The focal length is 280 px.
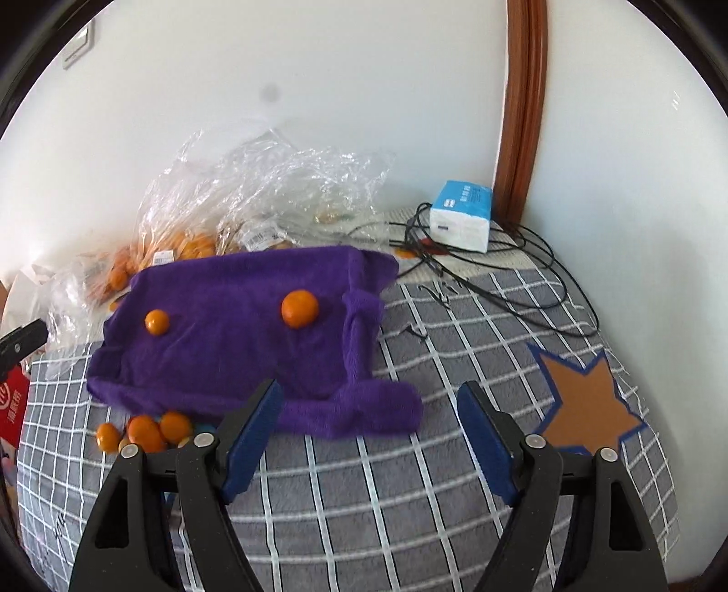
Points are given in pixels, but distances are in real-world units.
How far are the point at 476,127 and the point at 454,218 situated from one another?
230 millimetres

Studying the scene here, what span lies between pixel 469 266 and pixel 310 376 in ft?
0.84

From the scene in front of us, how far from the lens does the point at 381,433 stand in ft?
0.69

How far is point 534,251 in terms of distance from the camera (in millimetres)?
413

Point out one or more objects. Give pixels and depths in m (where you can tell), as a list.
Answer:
- blue-and-white tissue pack [462,216]: 0.360 m
- white wall [318,68]

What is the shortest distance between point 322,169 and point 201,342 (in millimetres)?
268

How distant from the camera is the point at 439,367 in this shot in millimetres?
245

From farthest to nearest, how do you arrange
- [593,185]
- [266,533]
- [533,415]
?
[593,185], [533,415], [266,533]

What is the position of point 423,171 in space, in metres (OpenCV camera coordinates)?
(0.099, -0.253, 0.464)

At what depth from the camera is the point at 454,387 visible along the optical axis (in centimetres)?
23.0

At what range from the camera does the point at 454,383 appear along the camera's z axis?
237 millimetres

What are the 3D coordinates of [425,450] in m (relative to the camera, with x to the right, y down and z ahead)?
(0.045, 0.112, 0.201)

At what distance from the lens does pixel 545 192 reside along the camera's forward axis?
0.41 metres

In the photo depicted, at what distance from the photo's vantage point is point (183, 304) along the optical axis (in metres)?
0.32

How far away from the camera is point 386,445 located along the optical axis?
0.682 ft

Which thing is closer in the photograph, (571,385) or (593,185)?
(571,385)

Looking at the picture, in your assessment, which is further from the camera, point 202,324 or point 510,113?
point 510,113

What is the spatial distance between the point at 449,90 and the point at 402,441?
518 millimetres
